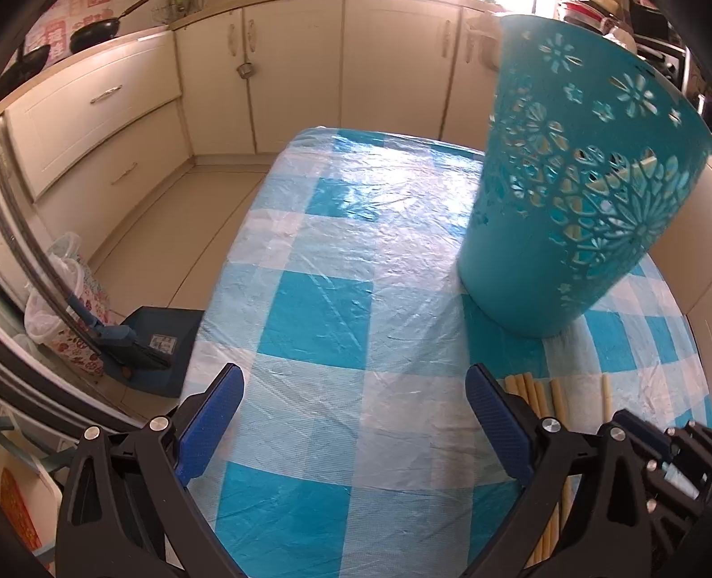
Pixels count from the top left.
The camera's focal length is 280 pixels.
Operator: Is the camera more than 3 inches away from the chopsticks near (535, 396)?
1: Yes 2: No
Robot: 1
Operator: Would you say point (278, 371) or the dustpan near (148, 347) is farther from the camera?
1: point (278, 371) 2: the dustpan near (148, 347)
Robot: 2
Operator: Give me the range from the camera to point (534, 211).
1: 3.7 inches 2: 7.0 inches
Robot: 1
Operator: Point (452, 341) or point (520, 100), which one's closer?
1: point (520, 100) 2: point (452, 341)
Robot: 1
